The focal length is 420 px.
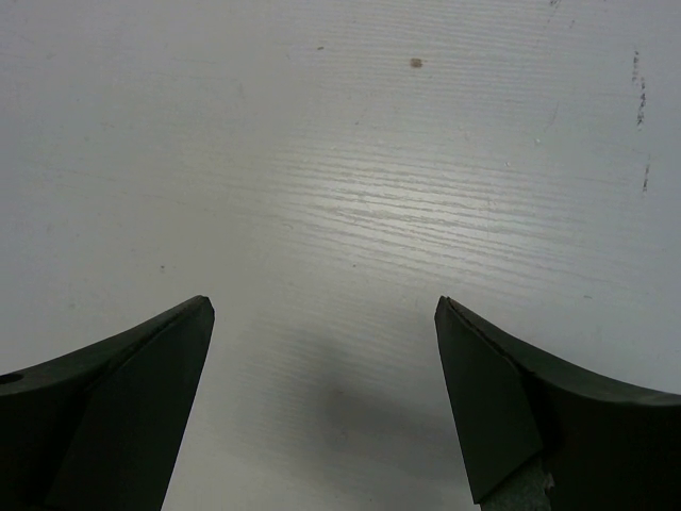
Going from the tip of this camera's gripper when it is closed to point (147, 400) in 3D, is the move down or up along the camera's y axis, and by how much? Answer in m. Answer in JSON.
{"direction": "down", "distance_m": 0.017}

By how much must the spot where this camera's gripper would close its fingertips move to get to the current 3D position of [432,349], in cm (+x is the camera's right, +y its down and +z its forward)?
(5.3, 2.8, 6.3)

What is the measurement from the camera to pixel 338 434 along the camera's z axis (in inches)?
8.71

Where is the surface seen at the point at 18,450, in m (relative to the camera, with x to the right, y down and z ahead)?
(-0.048, 0.028, 0.061)

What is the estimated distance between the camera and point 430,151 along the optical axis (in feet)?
0.715

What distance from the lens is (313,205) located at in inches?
9.09

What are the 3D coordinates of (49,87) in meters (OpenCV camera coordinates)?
(-0.196, -0.117, 0.277)

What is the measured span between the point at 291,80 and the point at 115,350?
0.629ft

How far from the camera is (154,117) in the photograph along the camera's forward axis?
0.843 ft

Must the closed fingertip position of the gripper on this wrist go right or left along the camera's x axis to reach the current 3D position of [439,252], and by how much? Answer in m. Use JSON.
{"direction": "right", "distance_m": 0.057}

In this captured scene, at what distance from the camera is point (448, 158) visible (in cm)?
21.6

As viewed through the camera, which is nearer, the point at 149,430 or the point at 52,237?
the point at 149,430

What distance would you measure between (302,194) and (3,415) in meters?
0.186

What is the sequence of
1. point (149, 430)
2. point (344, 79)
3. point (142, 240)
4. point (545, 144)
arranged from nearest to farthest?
1. point (149, 430)
2. point (545, 144)
3. point (344, 79)
4. point (142, 240)

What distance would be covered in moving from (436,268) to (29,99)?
0.960 ft

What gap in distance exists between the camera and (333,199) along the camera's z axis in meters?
0.228

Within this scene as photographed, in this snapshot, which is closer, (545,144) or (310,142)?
(545,144)

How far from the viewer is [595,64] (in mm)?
202

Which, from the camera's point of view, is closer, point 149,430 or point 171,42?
point 149,430

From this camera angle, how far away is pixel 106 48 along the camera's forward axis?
268 mm

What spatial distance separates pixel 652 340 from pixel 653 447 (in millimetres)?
176

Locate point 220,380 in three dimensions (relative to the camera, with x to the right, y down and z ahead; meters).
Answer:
(-0.069, 0.068, 0.238)

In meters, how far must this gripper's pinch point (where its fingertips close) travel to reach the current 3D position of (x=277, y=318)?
0.089

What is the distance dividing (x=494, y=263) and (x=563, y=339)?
48mm

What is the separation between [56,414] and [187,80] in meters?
0.234

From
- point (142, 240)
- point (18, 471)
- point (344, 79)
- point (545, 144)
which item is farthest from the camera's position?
point (142, 240)

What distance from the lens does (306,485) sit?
0.734 feet
